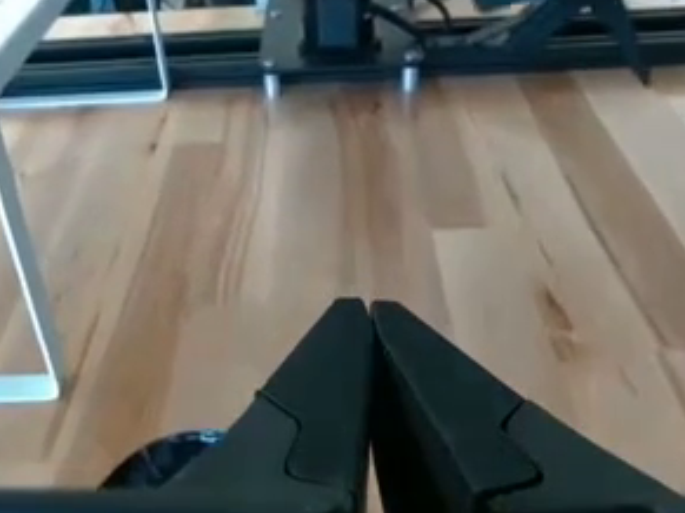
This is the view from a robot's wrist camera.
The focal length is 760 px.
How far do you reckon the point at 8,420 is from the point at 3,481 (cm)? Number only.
3.4

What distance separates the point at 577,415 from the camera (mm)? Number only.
331

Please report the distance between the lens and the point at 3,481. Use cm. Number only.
31.0

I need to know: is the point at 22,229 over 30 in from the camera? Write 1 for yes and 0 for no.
0

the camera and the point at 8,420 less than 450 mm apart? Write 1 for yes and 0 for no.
1

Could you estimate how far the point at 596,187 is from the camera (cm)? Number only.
46.9

